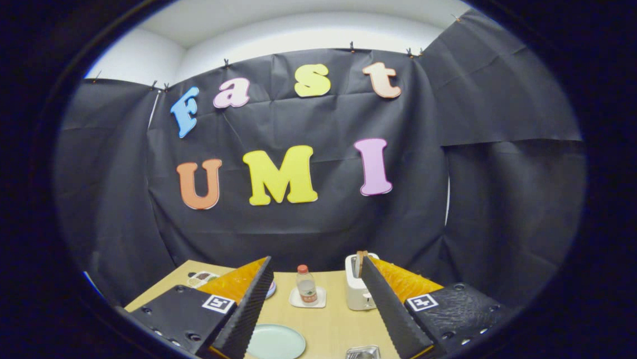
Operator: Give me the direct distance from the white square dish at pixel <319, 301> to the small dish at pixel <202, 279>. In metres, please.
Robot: About 0.561 m.
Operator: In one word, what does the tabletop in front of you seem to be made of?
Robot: Wood
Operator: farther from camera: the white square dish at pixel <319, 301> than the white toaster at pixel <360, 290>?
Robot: Yep.
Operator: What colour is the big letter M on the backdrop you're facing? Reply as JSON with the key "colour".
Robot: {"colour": "yellow"}
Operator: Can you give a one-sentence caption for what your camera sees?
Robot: A gripper reaches over a table set with a bottle, a toaster and a plate, in front of a black backdrop with colourful letters spelling "Fast UMI".
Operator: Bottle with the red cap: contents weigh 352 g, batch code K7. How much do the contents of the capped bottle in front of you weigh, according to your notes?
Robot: 352 g
